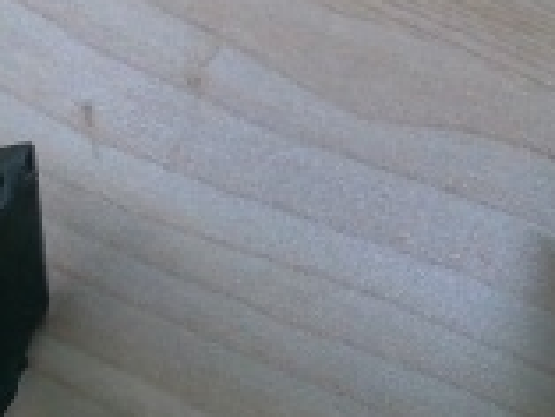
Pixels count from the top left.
The distance between the lens and the point at (68,40) is 12.2 centimeters.
The distance of the point at (238,277) from the point at (436,386) is about 2.9 centimeters.
The distance from the camera to the point at (196,79) is 11.9 centimeters.
In terms of distance to the camera, between the point at (390,30) and the point at (436,386) the larger belongs to the point at (390,30).
